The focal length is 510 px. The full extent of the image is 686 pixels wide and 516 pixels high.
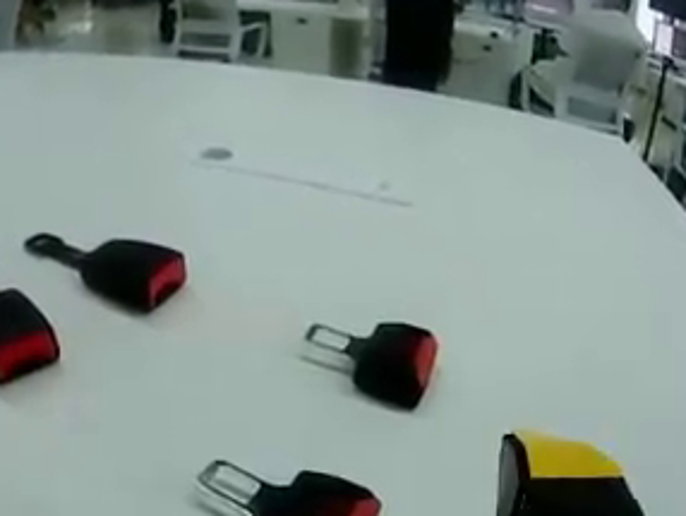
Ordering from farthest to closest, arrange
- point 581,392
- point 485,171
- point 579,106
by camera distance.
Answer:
1. point 579,106
2. point 485,171
3. point 581,392

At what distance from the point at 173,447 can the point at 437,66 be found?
277.9 cm

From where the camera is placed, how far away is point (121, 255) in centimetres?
36.9

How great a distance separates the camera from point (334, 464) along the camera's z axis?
0.886 ft

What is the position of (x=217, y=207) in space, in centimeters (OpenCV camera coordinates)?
(-12.9, -5.2, 51.1)

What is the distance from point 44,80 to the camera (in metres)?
0.987

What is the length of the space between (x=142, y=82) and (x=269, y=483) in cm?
95.6

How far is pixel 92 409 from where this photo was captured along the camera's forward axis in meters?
0.269

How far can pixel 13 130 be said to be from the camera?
671 mm

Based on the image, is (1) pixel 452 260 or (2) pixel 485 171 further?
(2) pixel 485 171

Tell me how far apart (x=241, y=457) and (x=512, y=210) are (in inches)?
17.56

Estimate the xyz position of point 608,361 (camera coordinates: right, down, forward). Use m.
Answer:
(0.223, 0.084, 0.370)

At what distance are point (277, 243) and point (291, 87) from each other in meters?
0.630

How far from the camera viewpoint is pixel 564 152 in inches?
32.40

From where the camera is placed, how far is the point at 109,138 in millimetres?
665

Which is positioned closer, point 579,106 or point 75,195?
point 75,195

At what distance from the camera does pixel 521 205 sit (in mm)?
601

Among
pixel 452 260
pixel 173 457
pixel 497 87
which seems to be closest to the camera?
pixel 173 457

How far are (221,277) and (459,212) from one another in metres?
0.286

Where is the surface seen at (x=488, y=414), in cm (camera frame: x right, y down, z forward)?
(10.0, 10.0, 31.6)

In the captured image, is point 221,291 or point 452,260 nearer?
point 221,291

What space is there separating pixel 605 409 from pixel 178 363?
307mm

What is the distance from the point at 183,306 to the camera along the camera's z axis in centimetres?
36.8
